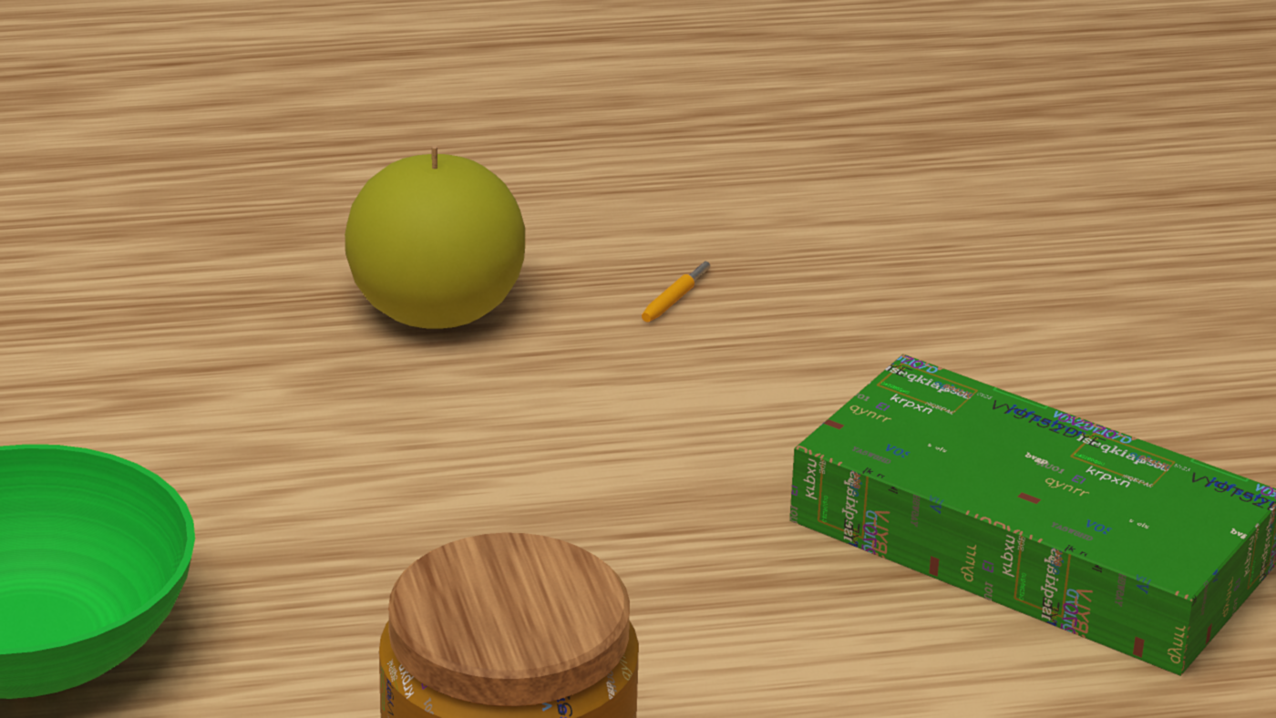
the jar @ x=509, y=633 z distance from camera ... 1.03 m
measured distance the plug @ x=674, y=293 to the box @ x=1038, y=511 ... 0.25 m
depth of the box @ x=1038, y=511 ... 1.20 m
measured distance the jar @ x=509, y=633 to the point at x=993, y=196 ... 0.54 m
